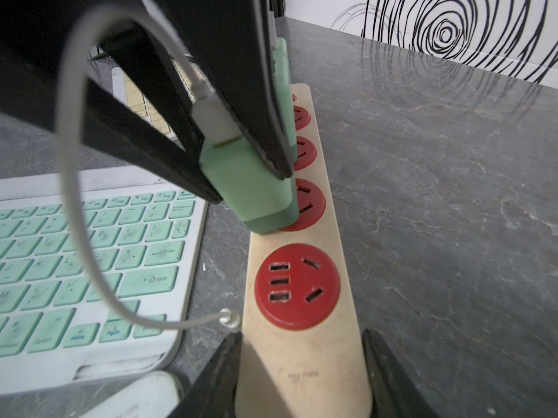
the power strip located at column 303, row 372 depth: 8.0 cm
